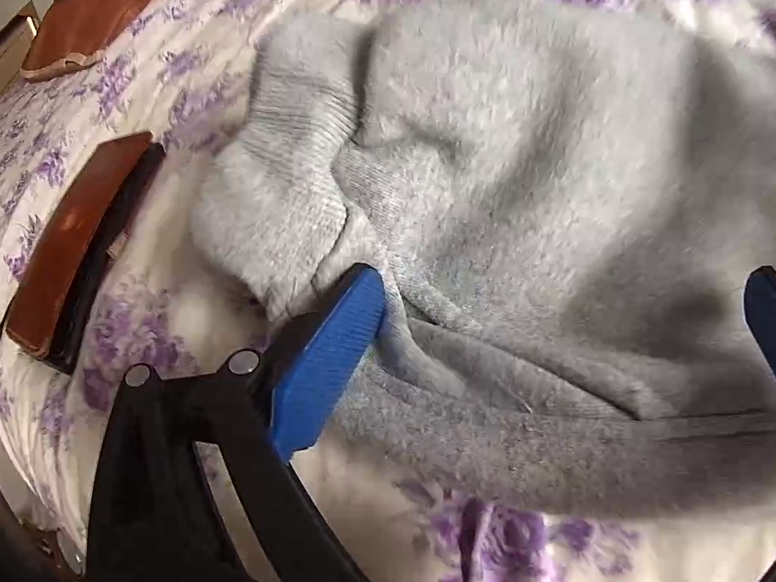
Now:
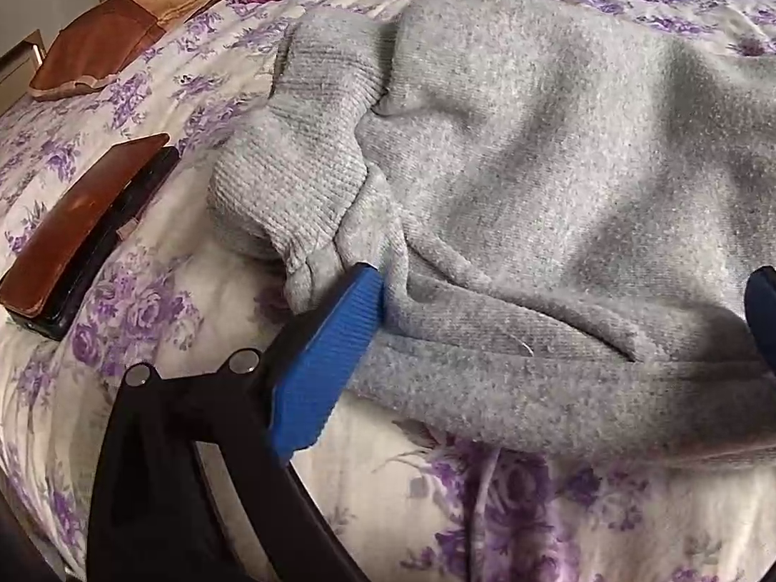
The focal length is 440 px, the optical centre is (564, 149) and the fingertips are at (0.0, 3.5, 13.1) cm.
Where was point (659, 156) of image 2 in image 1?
[676, 178]
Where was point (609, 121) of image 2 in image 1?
[617, 145]
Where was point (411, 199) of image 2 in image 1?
[396, 239]
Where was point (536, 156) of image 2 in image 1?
[532, 194]
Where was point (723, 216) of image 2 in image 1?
[741, 255]
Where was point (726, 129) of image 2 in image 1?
[750, 153]
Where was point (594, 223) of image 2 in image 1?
[599, 263]
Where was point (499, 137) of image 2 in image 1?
[492, 167]
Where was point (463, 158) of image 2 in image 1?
[453, 192]
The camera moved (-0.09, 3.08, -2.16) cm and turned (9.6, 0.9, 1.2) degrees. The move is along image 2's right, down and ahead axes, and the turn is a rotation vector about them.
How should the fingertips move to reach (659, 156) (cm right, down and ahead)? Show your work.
In image 1: (676, 178)
Lens distortion: small
With the camera's turn undone = (676, 178) rotated by (-9.6, -0.9, -1.2) degrees = (673, 251)
Shift in y = 251 - 156 = 95 px
Pixels from centre = 251 - 149 = 102 px
Depth = (focal length * move down - pixels from centre * move ahead) / shift = (440 * 3.08 - 102 * (-2.16)) / 95 = (1355.2 - (-220.32)) / 95 = 1575.52 / 95 = 16.6 cm
Right of the camera = (x - centre x) * depth / focal length = (659 - 564) * 16.6 / 440 = 3.6 cm
Down from the camera = (y - centre y) * depth / focal length = (156 - 149) * 16.6 / 440 = 0.3 cm
From the fingertips = (right, down, depth) - fingertips = (3.6, 0.3, 16.6) - (0.0, 3.5, 13.1) = (3.6, -3.2, 3.5) cm
Between the fingers? no
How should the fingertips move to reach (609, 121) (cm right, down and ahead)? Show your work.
In image 1: (617, 145)
Lens distortion: small
With the camera's turn undone = (617, 145) rotated by (-9.6, -0.9, -1.2) degrees = (611, 218)
Shift in y = 218 - 121 = 97 px
Pixels from centre = 218 - 149 = 69 px
Depth = (focal length * move down - pixels from centre * move ahead) / shift = (440 * 3.08 - 69 * (-2.16)) / 97 = (1355.2 - (-149.04)) / 97 = 1504.24 / 97 = 15.5 cm
Right of the camera = (x - centre x) * depth / focal length = (609 - 564) * 15.5 / 440 = 1.6 cm
Down from the camera = (y - centre y) * depth / focal length = (121 - 149) * 15.5 / 440 = -1.0 cm
From the fingertips = (right, down, depth) - fingertips = (1.6, -1.0, 15.5) - (0.0, 3.5, 13.1) = (1.6, -4.5, 2.4) cm
Between the fingers? no
